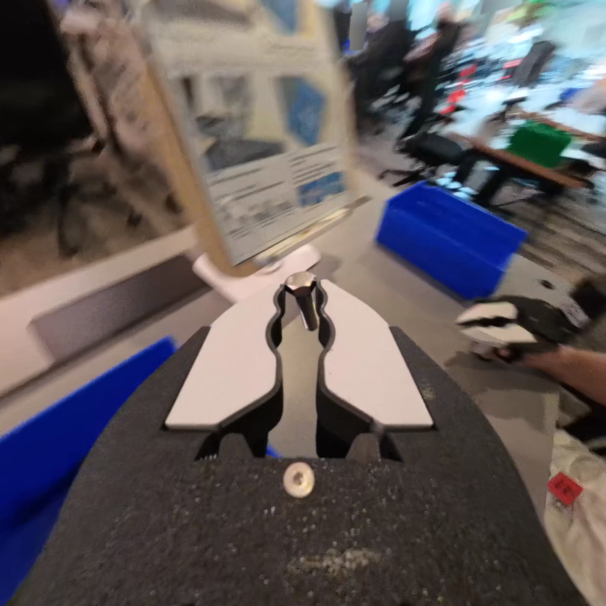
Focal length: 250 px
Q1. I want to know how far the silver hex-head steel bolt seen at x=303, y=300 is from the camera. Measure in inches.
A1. 5.5

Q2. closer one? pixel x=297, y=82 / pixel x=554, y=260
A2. pixel x=297, y=82

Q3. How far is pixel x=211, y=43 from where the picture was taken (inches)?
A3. 10.1

